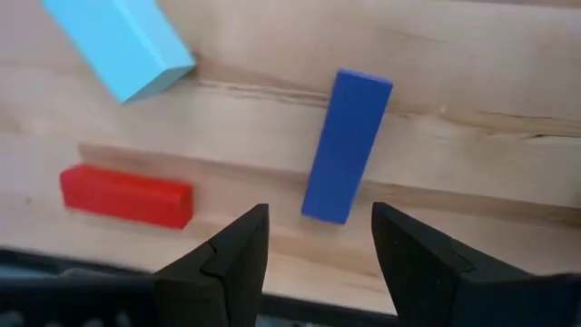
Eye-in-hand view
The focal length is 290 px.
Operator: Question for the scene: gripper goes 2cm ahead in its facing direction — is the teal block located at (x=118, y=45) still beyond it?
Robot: yes
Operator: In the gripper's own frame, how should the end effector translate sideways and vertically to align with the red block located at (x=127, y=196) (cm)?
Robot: 11.0cm left, then 2.2cm down
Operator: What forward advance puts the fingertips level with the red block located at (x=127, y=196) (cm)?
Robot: 5.8cm
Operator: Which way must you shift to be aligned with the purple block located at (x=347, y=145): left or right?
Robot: right
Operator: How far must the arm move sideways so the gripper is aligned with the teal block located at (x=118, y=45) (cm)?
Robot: 8.5cm left
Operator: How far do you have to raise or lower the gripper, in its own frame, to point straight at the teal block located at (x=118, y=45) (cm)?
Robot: 5.9cm up
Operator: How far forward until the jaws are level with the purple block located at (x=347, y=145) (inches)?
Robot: 1.8in
